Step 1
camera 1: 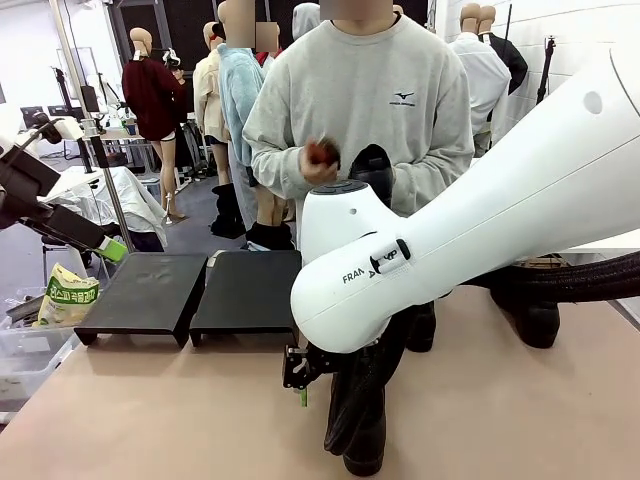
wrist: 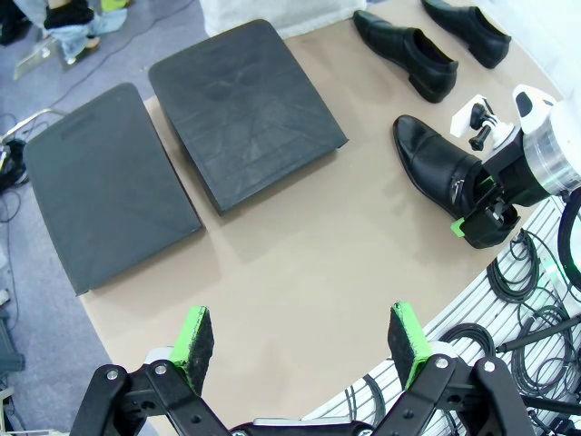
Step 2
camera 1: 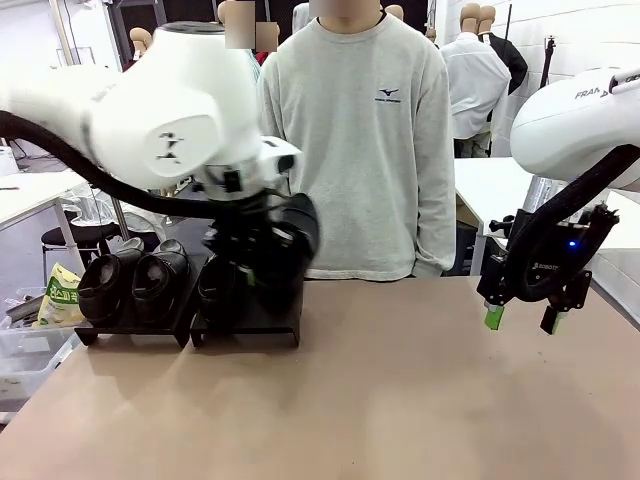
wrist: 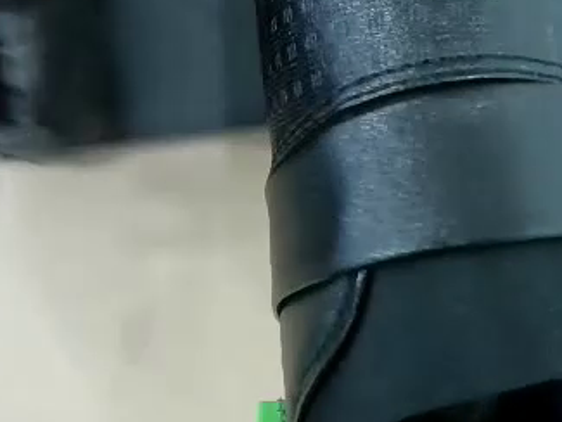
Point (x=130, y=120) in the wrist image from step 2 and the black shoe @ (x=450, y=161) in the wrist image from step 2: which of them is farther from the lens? Farther: point (x=130, y=120) in the wrist image from step 2
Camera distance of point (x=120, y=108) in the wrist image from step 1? Approximately 41.5 cm.
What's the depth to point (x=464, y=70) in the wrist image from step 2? Somewhere near 8.5 cm.
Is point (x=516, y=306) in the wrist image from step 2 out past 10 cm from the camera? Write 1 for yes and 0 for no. 0
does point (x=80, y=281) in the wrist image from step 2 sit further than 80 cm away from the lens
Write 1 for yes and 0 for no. 0
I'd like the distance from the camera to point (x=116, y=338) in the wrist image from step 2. Approximately 40.0 cm.
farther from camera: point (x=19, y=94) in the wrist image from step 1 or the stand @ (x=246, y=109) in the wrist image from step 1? Point (x=19, y=94) in the wrist image from step 1 sits farther back.
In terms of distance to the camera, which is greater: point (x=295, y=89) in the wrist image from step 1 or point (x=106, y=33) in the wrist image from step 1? Point (x=106, y=33) in the wrist image from step 1, I'd say.
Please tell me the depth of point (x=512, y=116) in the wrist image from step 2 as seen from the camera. Close to 8.3 cm.
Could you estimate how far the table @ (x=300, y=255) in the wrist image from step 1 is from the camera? Somewhere near 48.5 cm.
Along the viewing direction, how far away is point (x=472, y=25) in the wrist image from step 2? Roughly 8.5 cm.
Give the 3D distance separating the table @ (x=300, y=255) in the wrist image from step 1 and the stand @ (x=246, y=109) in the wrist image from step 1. I get 22.8 cm.
